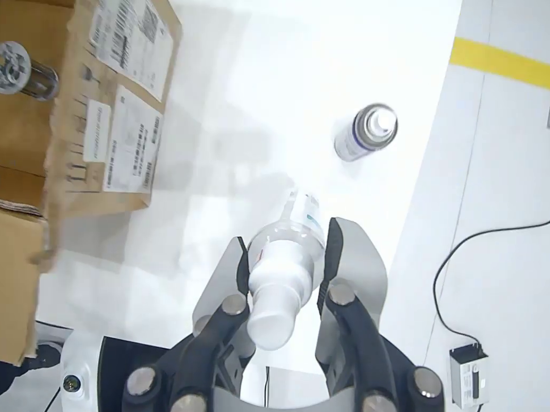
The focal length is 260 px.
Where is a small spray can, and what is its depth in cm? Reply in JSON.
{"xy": [373, 129], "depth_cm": 24.4}
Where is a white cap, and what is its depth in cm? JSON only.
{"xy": [276, 302], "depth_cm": 8.6}
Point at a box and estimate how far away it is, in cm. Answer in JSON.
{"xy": [77, 152], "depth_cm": 19.7}
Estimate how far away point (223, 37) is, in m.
0.32
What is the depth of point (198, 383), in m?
0.06
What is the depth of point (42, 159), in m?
0.32
